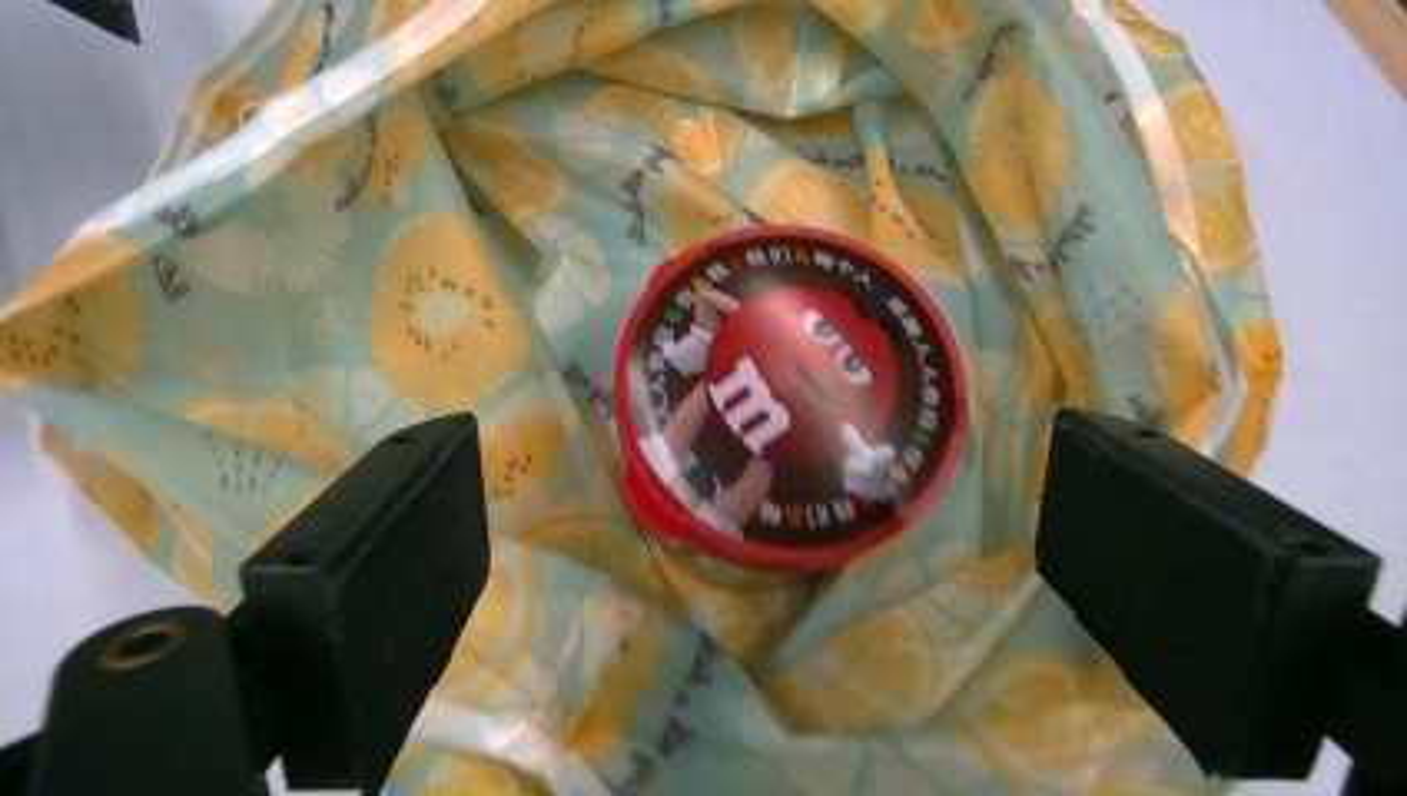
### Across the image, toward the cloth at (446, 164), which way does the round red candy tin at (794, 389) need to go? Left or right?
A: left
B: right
A

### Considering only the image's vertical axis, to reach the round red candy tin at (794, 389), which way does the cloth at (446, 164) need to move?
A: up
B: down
B

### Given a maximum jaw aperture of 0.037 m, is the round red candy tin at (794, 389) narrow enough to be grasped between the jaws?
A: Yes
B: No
B

